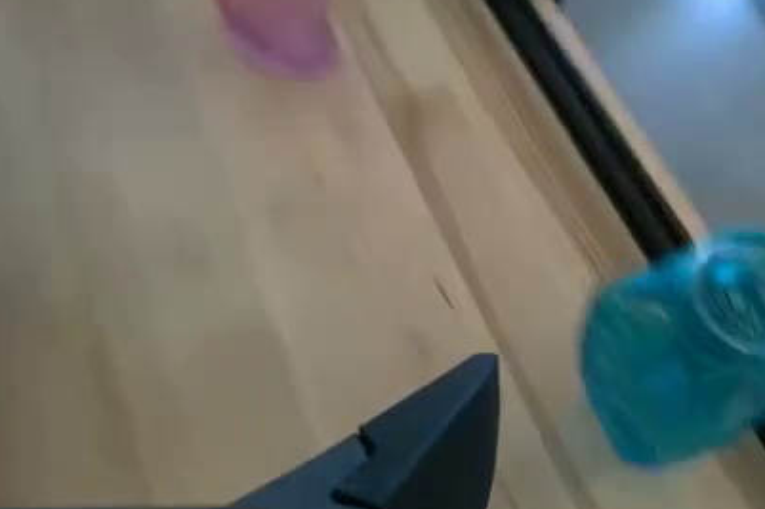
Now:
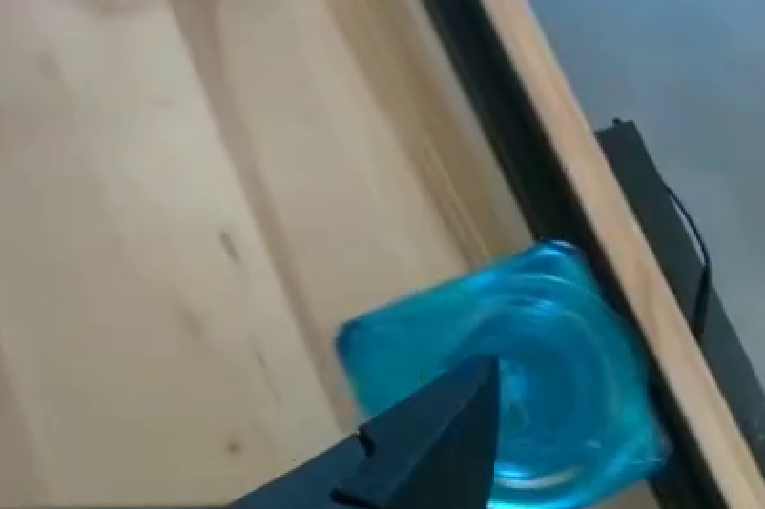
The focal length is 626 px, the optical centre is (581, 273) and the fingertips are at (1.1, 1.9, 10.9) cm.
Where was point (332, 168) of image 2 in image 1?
[510, 233]
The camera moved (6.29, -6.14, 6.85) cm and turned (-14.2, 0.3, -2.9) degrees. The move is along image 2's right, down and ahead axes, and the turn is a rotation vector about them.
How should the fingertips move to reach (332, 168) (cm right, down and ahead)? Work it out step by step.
In image 1: (510, 233)
Lens distortion: small
Without the rotation = (510, 233) rotated by (14.2, -0.3, 2.9) degrees = (509, 67)
Parallax in x = 509 - 332 = 177 px
Pixels from centre = 509 - 581 = -72 px
Depth = (focal length * move right - pixels from centre * move ahead) / parallax = (626 * 6.29 - (-72) * 6.85) / 177 = (3937.54 - (-493.2)) / 177 = 4430.74 / 177 = 25.0 cm
Right of the camera = (x - centre x) * depth / focal length = (332 - 581) * 25.0 / 626 = -9.9 cm
Down from the camera = (y - centre y) * depth / focal length = (168 - 273) * 25.0 / 626 = -4.2 cm
Offset = (right, down, depth) - fingertips = (-9.9, -4.2, 25.0) - (1.1, 1.9, 10.9) = (-11.0, -6.1, 14.1) cm
Between the fingers? no
